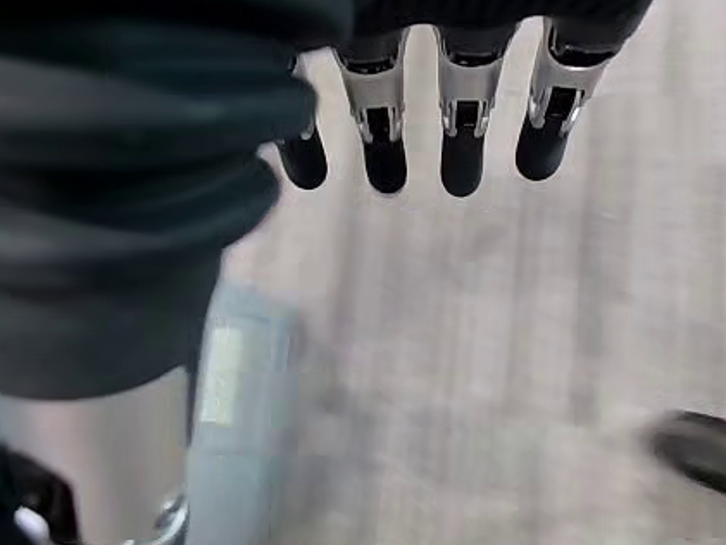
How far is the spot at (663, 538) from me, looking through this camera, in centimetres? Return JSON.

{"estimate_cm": 49.8}

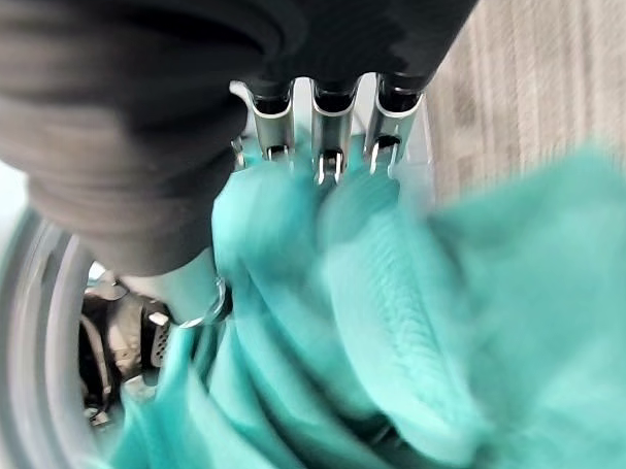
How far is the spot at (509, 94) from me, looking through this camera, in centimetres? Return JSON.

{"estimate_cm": 51.9}

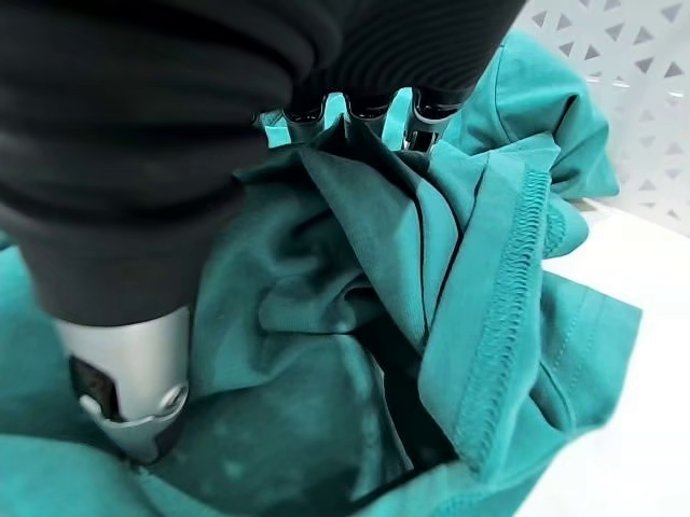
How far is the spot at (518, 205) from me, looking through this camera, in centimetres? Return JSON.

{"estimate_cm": 10.2}

